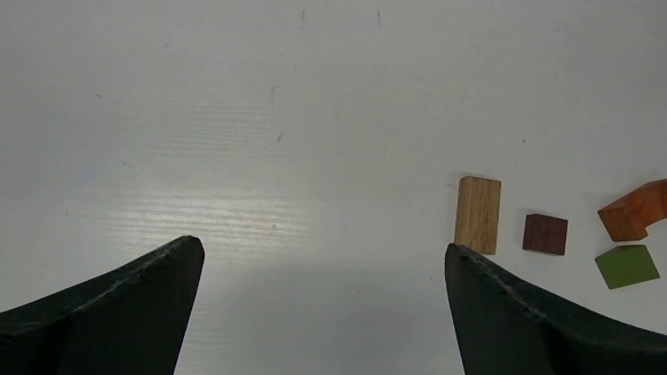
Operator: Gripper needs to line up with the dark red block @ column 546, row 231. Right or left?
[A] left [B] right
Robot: [B]
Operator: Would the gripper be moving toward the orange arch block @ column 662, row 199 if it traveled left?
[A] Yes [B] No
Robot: [B]
